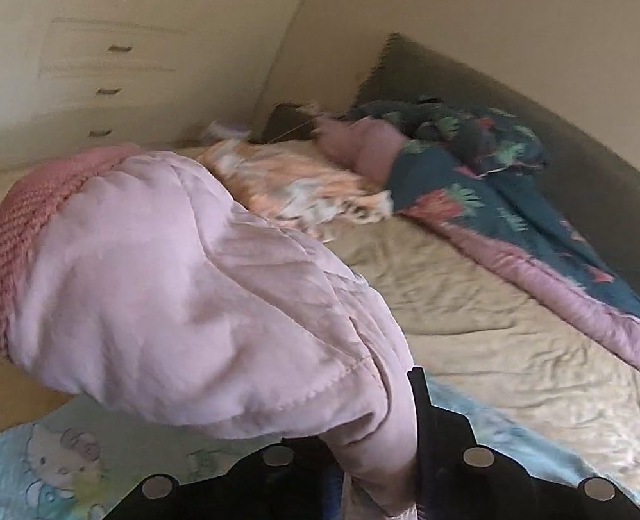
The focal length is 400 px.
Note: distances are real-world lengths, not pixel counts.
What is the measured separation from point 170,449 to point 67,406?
0.122 m

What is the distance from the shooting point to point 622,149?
155.3 cm

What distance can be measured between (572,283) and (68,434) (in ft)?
4.181

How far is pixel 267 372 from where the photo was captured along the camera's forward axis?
0.063 metres

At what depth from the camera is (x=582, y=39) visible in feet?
4.981

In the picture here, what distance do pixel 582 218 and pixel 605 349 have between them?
0.849 metres

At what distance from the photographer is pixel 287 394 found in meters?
0.063

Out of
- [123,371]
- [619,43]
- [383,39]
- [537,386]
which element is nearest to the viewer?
[123,371]

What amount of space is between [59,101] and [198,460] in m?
1.688

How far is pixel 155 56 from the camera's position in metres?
1.649

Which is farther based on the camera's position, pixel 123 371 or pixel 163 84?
pixel 163 84

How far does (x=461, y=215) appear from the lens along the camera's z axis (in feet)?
3.694

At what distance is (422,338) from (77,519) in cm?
60.0

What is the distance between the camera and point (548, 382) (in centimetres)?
69.4

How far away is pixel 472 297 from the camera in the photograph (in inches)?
35.82

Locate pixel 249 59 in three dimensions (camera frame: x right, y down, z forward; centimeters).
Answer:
(-47.0, -124.6, 221.7)

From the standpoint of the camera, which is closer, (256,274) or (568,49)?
(256,274)

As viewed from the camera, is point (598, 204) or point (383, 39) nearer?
point (598, 204)

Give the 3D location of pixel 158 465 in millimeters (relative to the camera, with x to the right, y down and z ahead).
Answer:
(-164, 193, 323)

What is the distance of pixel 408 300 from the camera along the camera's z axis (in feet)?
2.554

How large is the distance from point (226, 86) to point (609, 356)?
2.354m

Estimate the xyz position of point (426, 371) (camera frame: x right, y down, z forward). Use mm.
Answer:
(169, 179, 600)

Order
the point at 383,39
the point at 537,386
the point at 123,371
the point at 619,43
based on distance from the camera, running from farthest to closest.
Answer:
the point at 383,39, the point at 619,43, the point at 537,386, the point at 123,371
